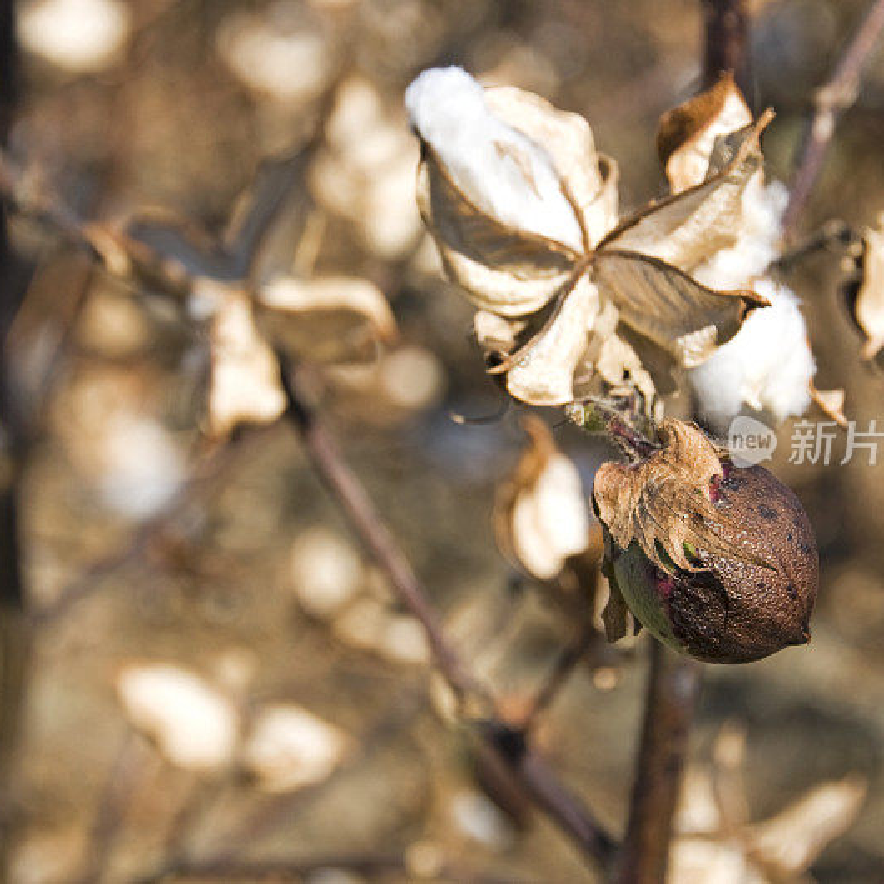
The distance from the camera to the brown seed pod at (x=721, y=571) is 29 cm.
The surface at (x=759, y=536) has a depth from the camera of 29 cm.
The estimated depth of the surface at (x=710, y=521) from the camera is 30 cm.
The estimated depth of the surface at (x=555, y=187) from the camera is 32 cm.
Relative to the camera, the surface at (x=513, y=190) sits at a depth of 32 cm.
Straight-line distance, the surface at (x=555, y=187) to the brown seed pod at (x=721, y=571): 8 cm.
